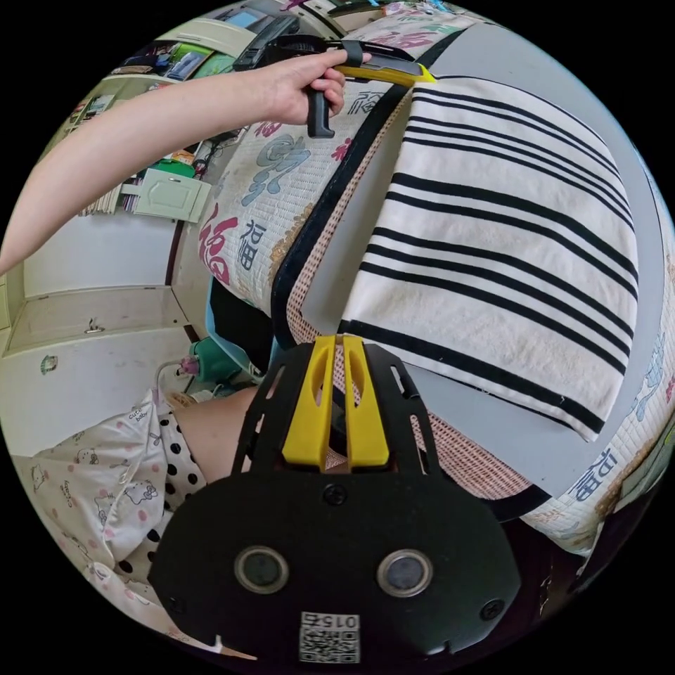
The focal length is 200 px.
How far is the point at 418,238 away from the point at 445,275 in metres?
0.06

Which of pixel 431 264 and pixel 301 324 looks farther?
pixel 301 324

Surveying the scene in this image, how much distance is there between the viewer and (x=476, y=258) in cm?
18.2

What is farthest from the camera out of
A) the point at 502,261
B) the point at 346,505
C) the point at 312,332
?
the point at 312,332

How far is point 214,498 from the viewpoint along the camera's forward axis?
0.134 ft

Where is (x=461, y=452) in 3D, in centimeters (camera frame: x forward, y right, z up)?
(23.6, 18.0, -15.6)

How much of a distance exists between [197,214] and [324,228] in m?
2.60

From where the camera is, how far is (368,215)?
250 millimetres

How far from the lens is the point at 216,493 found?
0.139ft

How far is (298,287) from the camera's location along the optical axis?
1.059 feet

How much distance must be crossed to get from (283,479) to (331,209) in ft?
1.12

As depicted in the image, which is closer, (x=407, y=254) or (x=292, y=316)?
(x=407, y=254)

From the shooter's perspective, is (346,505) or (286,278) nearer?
(346,505)

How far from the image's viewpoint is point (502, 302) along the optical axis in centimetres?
16.9

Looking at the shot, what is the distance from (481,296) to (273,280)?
326 mm

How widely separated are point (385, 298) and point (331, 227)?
15.5 cm

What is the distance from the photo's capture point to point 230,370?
138.4 cm

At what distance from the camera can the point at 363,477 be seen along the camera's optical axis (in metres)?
0.05

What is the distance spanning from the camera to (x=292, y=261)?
0.32 metres

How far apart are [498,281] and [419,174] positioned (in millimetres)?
169

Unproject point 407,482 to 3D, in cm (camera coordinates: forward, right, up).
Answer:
(4.7, 1.9, -3.9)

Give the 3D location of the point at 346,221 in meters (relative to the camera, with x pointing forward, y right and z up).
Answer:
(0.267, 0.011, 0.187)

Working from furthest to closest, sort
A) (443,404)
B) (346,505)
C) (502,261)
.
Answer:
(443,404) → (502,261) → (346,505)
